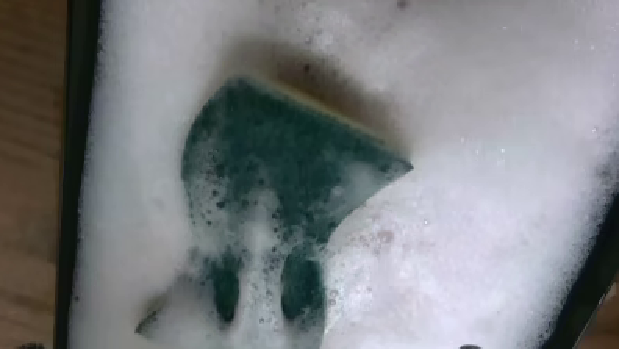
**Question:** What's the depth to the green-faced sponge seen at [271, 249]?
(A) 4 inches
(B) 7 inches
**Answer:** B

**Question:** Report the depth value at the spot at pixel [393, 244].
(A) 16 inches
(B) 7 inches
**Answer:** B

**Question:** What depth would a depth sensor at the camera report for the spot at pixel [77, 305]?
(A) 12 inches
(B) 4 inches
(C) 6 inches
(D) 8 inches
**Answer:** D

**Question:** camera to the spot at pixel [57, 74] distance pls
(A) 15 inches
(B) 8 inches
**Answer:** B

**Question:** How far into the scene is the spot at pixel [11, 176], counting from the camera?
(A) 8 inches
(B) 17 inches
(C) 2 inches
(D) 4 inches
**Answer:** A

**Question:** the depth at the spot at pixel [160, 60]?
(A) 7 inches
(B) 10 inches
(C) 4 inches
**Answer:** A

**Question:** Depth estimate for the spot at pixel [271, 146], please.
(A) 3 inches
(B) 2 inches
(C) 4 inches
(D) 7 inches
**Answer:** D

